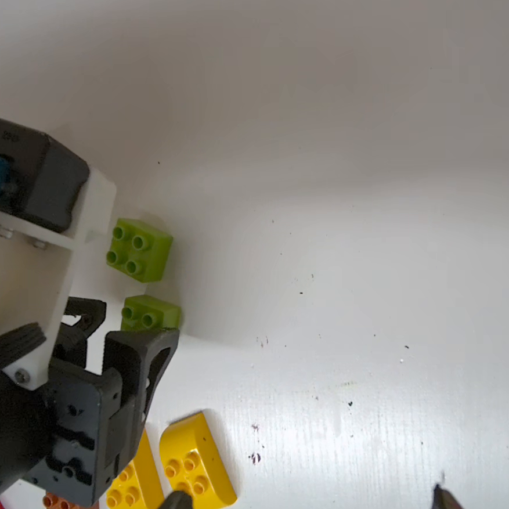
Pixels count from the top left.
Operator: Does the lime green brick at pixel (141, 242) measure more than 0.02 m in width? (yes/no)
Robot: Yes
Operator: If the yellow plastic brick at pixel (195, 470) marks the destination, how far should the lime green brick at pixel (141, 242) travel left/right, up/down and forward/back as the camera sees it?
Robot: 0.03 m to the right; 0.14 m down; 0.01 m forward
